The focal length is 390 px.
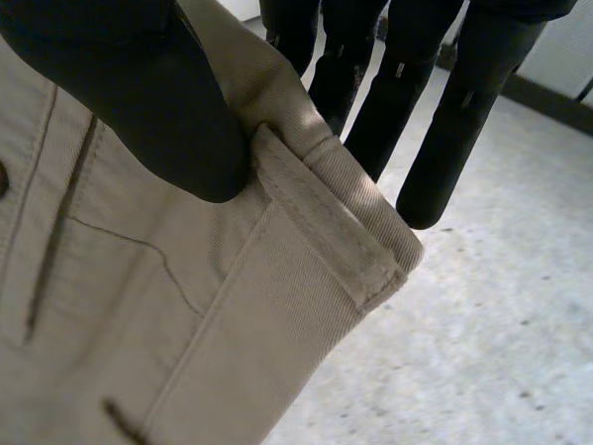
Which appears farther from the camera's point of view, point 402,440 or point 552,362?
point 552,362

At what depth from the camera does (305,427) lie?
0.486 m

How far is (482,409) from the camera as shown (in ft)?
1.764

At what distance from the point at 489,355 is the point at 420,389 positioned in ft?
0.462

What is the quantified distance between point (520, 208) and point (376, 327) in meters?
0.509

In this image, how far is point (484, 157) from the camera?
3.252ft

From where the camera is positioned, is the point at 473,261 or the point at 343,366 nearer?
the point at 343,366

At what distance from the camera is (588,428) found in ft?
1.780

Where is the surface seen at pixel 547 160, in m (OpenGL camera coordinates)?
(0.677, 0.168, -1.035)

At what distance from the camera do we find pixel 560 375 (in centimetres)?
59.4

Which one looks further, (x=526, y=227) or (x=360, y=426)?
(x=526, y=227)

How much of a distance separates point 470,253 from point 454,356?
233 millimetres

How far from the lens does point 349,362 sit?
0.550 m

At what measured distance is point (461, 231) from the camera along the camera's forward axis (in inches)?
30.79

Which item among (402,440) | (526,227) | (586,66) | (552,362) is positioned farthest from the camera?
(586,66)

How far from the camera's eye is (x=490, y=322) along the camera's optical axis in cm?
64.0

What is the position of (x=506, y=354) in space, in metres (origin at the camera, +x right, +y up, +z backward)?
(0.326, -0.205, -0.604)

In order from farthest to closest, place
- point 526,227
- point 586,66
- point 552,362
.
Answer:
point 586,66 → point 526,227 → point 552,362

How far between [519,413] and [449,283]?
216 millimetres

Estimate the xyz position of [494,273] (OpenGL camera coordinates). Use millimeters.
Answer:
(368, -94, -720)

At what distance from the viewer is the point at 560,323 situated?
2.178 feet

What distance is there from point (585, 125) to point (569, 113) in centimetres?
5.8

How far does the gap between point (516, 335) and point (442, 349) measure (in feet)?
0.473
